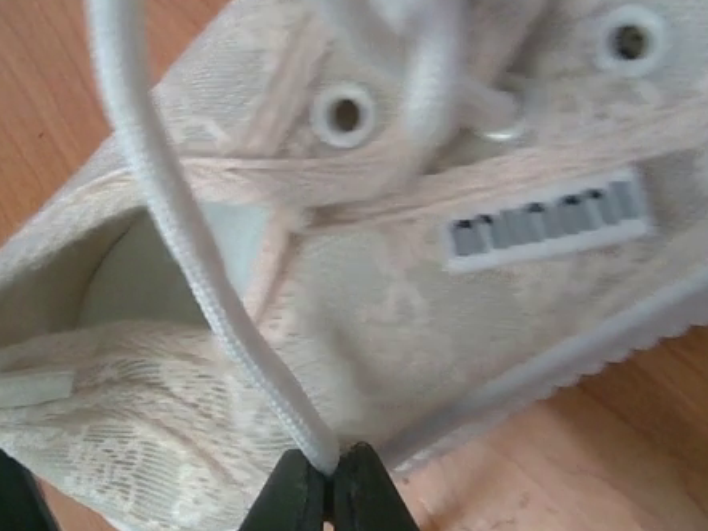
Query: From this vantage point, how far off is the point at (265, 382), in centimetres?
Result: Close to 8.2 centimetres.
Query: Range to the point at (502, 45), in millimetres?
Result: 77 millimetres from the camera.
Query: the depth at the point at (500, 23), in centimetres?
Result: 7.7 centimetres, roughly.
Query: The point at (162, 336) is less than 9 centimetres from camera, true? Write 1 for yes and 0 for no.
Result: 0
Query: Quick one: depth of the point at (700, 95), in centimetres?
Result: About 7.5 centimetres from the camera.
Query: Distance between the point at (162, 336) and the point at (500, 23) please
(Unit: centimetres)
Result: Around 7.7 centimetres, point to point.
